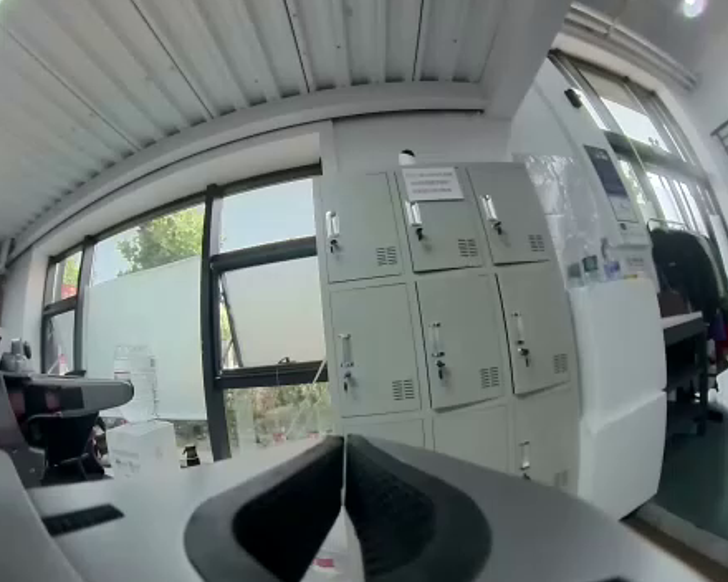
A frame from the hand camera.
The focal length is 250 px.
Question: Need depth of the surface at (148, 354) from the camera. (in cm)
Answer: 107.8 cm

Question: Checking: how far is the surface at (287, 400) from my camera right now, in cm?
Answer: 147.6 cm

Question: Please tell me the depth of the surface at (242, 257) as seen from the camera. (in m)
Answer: 1.615 m

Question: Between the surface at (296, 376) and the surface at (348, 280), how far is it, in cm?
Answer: 90.5 cm

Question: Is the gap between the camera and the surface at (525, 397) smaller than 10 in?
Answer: no

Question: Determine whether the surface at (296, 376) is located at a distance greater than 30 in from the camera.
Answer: yes

